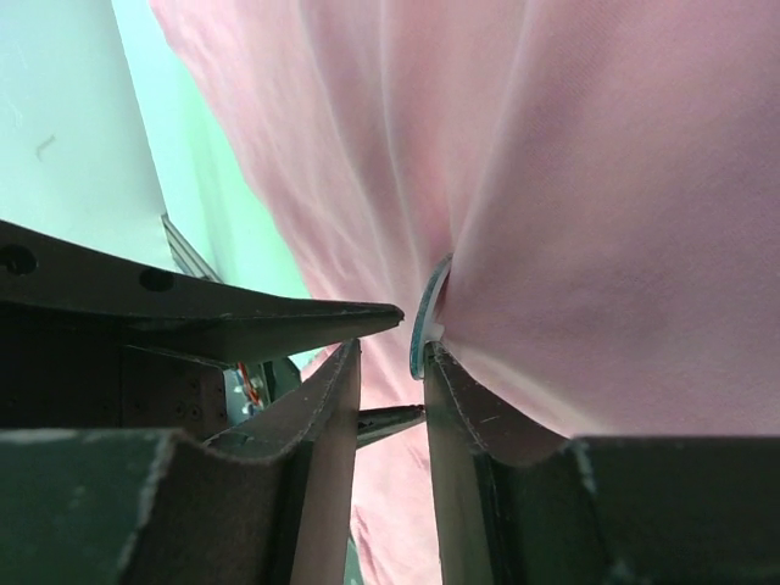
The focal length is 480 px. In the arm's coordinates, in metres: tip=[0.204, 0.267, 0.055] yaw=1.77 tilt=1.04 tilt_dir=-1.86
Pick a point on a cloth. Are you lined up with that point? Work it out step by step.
Cloth: at (583, 146)
Where the gripper would land, going straight down: (453, 326)
Offset right in the picture: about 0.034 m
Offset up in the picture: about 0.063 m
Picture right, in the arm's axes = (cos(yaw), sin(yaw)) = (cos(1.77), sin(1.77)) = (-0.198, 0.980)
Picture up, in the arm's axes = (-sin(yaw), cos(yaw)) = (-0.980, -0.198)
Move = offset right * picture right + offset up * picture up = 0.034 * (-0.198, 0.980) + 0.063 * (-0.980, -0.198) = (-0.068, 0.021) m
Target = tip + move = (0.204, 0.267) + (-0.068, 0.021) = (0.136, 0.288) m
Length of the move = sqrt((-0.068)^2 + 0.021^2) = 0.071 m
Lined up (within 0.02 m)? 0.071 >= 0.02, so no
